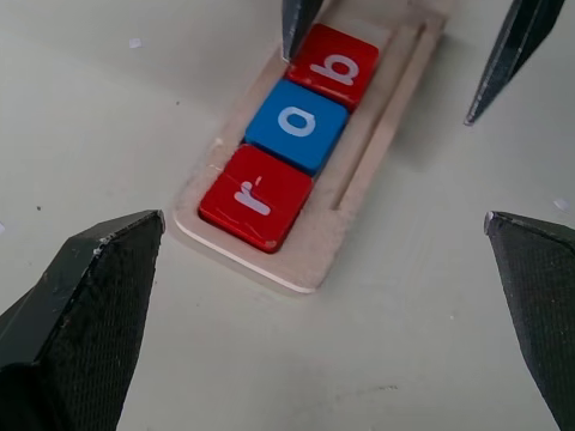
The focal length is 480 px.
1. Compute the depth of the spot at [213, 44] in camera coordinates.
about 20.5cm
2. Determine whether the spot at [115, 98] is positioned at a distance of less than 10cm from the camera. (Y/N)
N
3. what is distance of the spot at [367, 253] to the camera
about 17.1cm
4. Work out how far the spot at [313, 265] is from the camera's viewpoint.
about 16.4cm
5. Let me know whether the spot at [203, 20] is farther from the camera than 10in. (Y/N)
N
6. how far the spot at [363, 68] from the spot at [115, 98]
about 10.2cm
